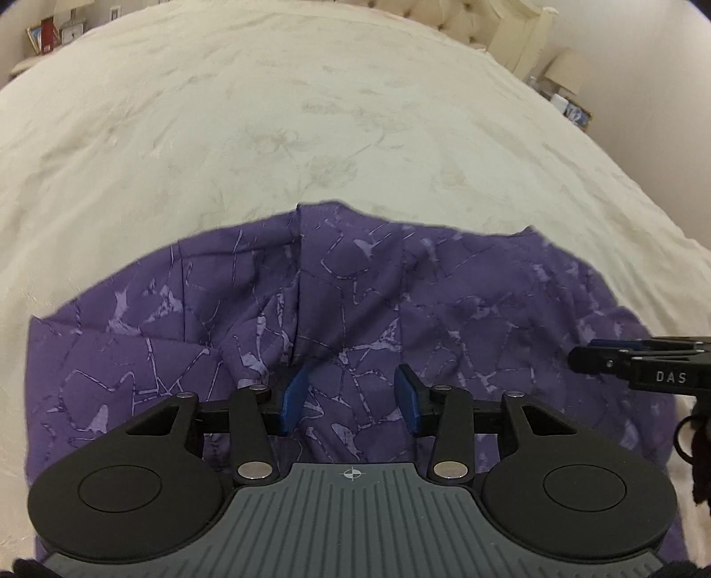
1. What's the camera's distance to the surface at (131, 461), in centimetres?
Roughly 5.7 centimetres.
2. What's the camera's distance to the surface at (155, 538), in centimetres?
Roughly 3.9 centimetres.
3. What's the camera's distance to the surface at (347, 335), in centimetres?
Roughly 16.7 centimetres.
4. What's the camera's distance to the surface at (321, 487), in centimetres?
Roughly 5.9 centimetres.
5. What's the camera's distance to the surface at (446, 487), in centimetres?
Roughly 5.8 centimetres.
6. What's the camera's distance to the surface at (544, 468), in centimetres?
Roughly 5.7 centimetres.
